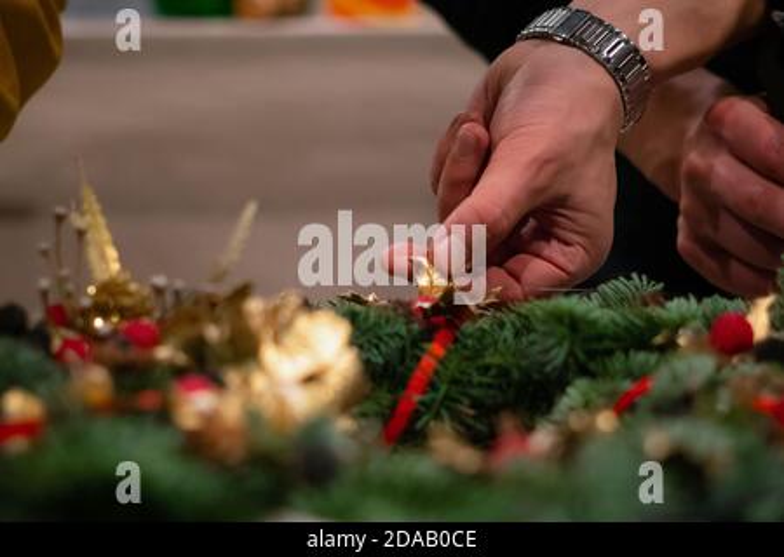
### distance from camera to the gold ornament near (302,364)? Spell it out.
sixty-two centimetres

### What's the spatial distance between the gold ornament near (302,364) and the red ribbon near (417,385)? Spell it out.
eight centimetres

